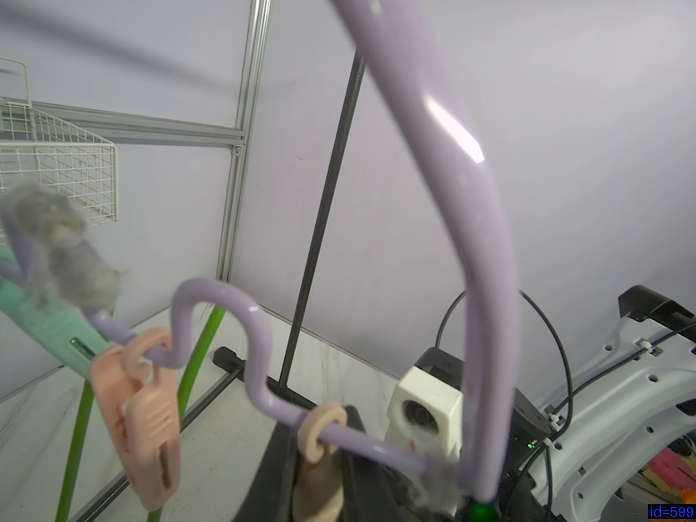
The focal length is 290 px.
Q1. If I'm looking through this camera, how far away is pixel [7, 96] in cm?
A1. about 30 cm

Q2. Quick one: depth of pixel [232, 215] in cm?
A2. about 79 cm

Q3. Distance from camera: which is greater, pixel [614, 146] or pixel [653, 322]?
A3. pixel [614, 146]

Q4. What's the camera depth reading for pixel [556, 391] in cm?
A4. about 32 cm

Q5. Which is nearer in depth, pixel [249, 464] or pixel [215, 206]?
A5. pixel [249, 464]

